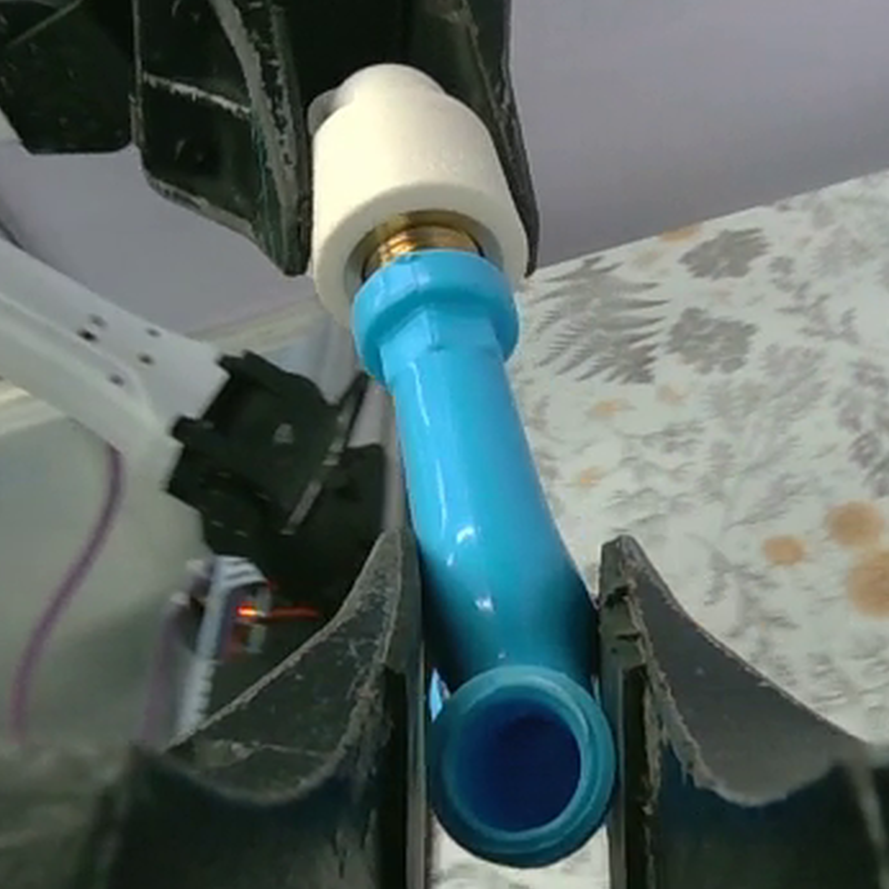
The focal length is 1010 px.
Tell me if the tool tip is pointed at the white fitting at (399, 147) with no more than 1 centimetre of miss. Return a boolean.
false
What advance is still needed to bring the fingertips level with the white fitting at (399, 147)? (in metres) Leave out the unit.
0.064
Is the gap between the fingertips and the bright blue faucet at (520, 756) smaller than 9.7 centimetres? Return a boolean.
true
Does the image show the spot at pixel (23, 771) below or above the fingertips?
below
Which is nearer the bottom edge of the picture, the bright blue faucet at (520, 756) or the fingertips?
the bright blue faucet at (520, 756)
